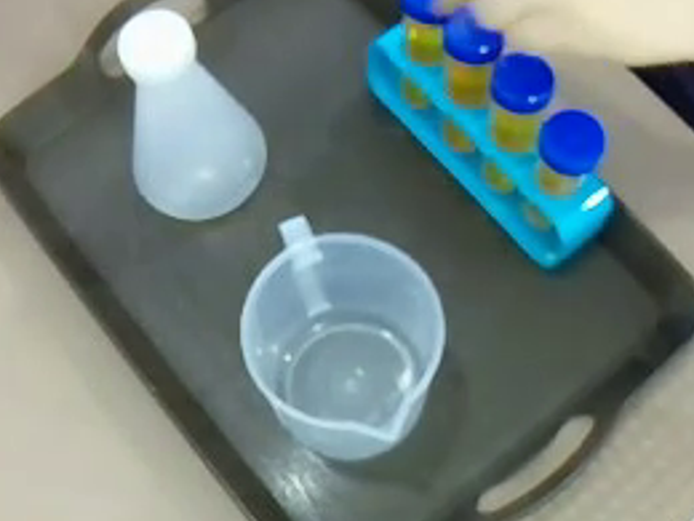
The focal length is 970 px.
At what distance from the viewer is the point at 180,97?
50.8 cm

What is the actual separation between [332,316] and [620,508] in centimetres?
19.8

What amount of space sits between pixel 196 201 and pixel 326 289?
0.389 ft

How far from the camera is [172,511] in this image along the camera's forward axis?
535mm

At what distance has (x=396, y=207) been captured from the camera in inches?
23.44

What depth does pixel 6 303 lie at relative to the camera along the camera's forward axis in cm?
58.7

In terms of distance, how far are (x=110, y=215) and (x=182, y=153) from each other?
8.8 cm

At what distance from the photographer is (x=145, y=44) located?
1.578 ft

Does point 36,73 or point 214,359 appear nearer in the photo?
point 214,359

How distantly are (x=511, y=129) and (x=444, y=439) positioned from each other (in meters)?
0.178

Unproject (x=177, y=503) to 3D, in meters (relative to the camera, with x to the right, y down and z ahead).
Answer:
(-0.098, 0.138, 0.536)

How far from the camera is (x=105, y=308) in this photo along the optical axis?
56.2cm

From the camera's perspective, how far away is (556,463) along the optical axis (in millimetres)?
529

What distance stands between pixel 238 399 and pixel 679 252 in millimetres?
286

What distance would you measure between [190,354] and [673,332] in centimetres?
28.5

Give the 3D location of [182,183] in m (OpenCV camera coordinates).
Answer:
(-0.096, -0.046, 0.562)

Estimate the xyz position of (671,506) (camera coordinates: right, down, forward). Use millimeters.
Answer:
(188, 140, 524)

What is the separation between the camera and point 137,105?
520 millimetres

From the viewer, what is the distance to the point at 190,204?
580 mm
